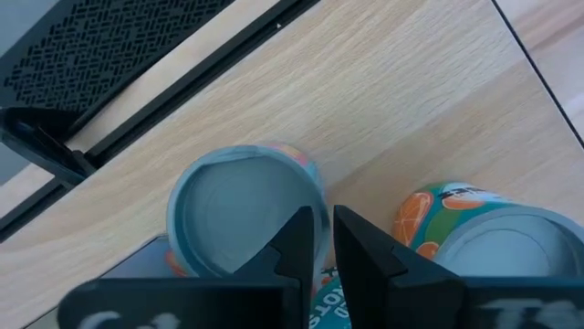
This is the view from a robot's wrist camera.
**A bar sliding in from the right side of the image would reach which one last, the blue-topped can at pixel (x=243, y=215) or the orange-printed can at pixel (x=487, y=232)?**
the blue-topped can

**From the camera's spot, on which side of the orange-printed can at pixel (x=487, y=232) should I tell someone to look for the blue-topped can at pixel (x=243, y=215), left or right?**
left

